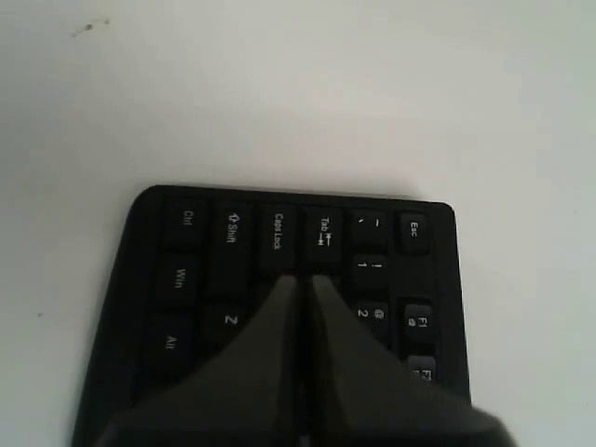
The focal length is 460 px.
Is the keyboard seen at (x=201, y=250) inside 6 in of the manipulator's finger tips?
yes

